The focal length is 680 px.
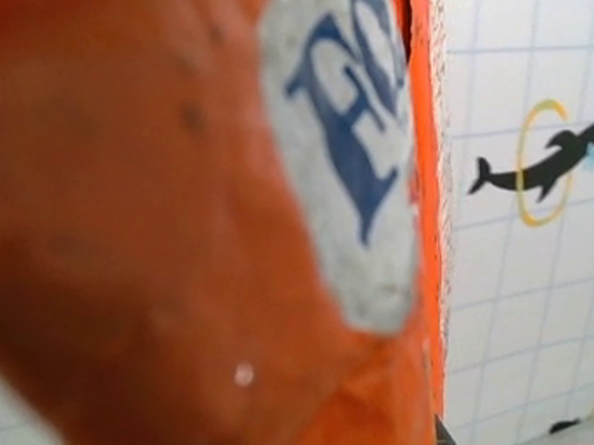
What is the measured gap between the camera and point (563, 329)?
74.4 centimetres

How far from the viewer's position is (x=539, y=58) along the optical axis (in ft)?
1.92

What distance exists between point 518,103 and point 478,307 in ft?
0.68

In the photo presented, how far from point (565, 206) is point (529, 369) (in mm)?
194

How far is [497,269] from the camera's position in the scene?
0.66 metres

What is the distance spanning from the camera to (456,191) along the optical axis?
605 millimetres

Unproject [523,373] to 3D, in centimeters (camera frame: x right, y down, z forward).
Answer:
(25.2, 16.7, 74.2)

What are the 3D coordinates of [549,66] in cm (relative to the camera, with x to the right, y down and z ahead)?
(22.8, -14.0, 59.5)

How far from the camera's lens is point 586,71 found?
0.61 meters

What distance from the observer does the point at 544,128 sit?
0.62 metres

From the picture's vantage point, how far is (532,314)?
711mm

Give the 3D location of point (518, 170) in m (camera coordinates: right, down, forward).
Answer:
(0.209, -0.049, 0.626)

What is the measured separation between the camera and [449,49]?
545 mm

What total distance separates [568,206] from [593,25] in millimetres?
180

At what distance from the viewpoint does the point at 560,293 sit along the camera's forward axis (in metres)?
0.72
